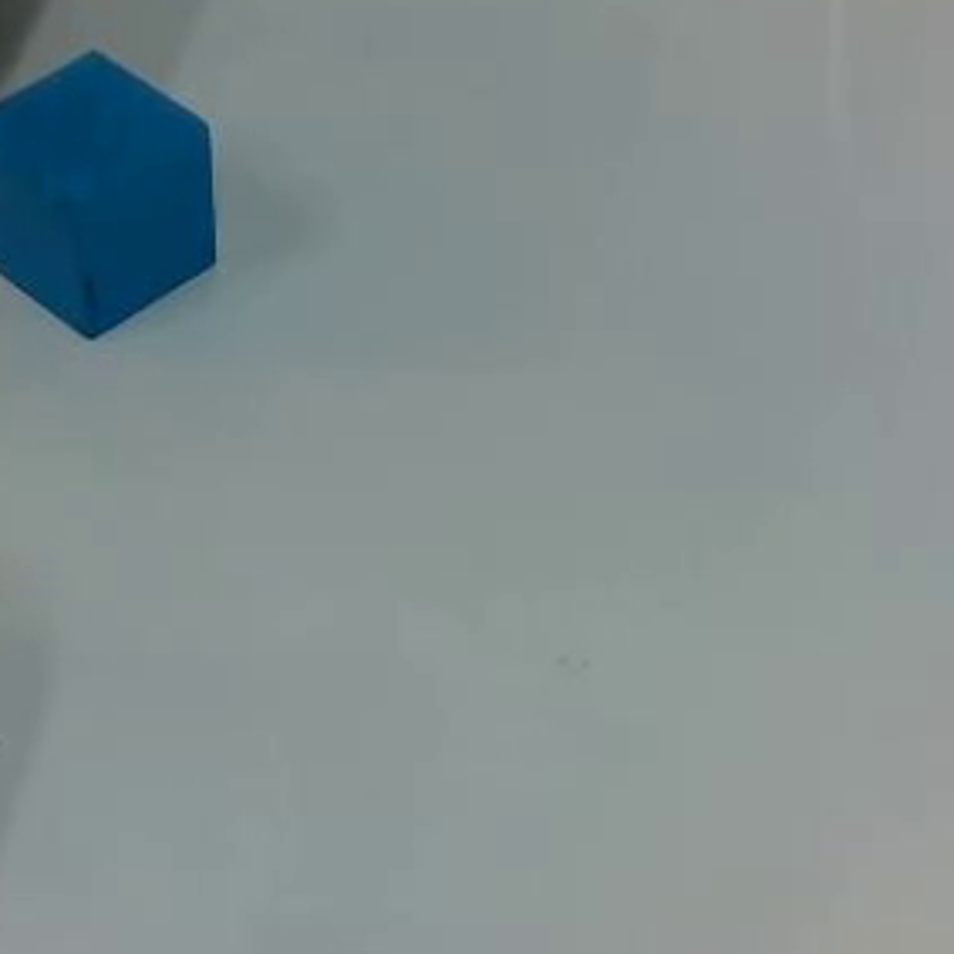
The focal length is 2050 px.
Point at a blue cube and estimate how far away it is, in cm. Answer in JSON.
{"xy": [89, 166], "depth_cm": 54.3}
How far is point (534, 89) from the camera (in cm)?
64.5
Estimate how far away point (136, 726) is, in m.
0.484
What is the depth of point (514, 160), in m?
0.623
